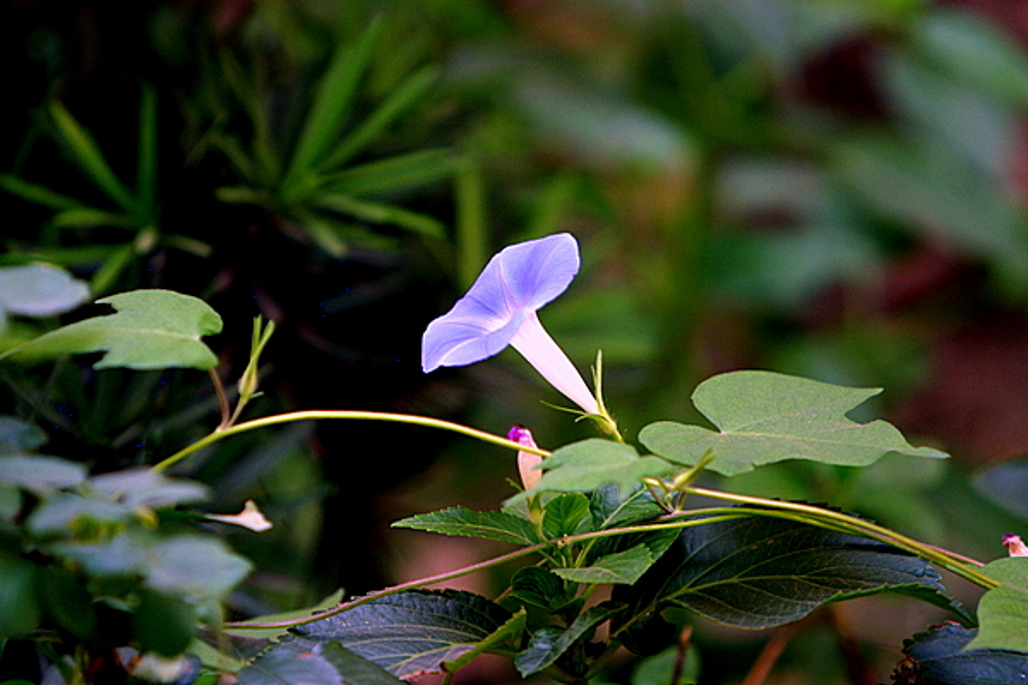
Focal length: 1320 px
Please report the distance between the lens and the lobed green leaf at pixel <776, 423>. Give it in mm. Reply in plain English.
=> It's about 294mm away.
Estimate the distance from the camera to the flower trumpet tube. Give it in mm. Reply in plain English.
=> That's 325mm.
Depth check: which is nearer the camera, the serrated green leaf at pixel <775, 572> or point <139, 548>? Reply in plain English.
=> The nearer one is point <139, 548>.
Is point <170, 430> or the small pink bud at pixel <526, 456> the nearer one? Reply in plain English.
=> That's the small pink bud at pixel <526, 456>.
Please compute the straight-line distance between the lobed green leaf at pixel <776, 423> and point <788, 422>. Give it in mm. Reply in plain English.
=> Roughly 3mm in a straight line.
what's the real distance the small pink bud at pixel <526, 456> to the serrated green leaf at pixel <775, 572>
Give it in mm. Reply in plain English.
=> I get 63mm.
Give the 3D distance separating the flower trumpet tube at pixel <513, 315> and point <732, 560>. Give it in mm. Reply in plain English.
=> Approximately 79mm.
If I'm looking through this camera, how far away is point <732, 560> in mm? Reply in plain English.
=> Somewhere near 302mm.
